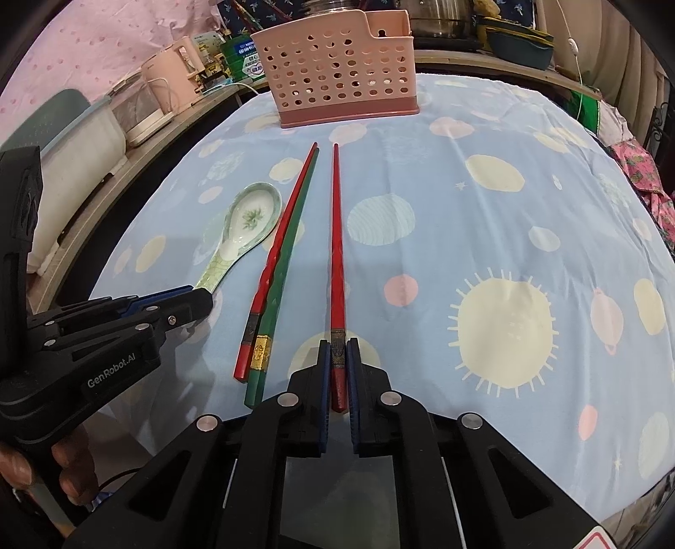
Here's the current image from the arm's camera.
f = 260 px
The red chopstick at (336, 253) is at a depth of 6.2 inches.
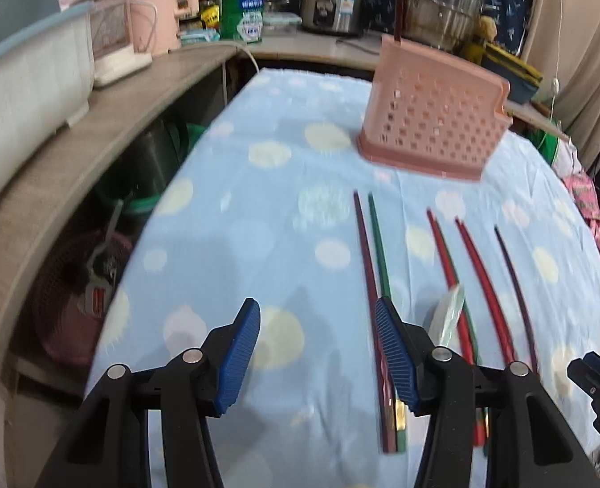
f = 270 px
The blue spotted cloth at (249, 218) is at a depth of 9.7 inches.
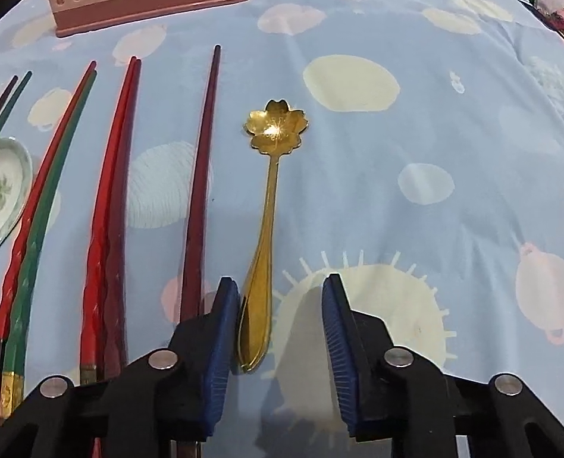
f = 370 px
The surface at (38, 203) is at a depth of 5.9 inches.
